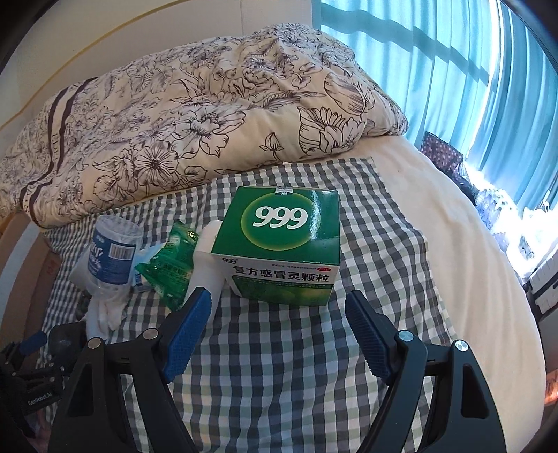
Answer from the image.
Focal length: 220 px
What's the grasp width for the green medicine box at <276, 247>? 0.089m.
What is the distance between the green medicine box at <276, 247> and the green packet at <167, 271>, measured point to point? 0.121m.
